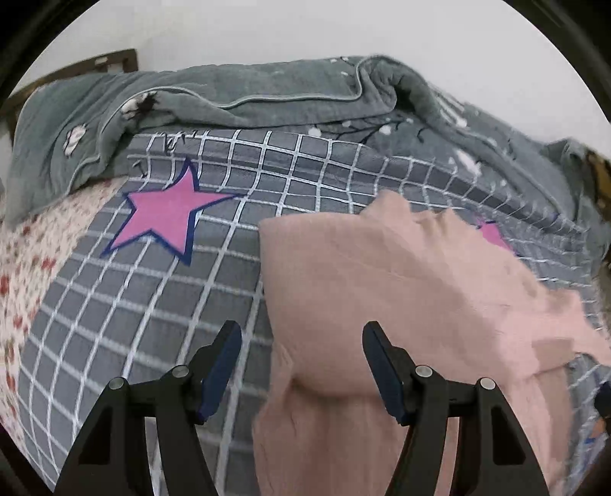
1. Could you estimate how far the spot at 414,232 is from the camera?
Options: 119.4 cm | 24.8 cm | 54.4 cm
24.8 cm
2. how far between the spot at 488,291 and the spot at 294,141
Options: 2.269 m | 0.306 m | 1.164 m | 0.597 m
0.306 m
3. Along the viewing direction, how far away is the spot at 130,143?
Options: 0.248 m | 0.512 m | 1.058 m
0.248 m
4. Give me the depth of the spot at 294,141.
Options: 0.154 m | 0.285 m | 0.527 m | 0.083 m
0.285 m
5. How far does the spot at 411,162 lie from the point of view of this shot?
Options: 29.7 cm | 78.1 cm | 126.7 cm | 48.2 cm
29.7 cm
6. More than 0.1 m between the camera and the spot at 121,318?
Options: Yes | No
Yes
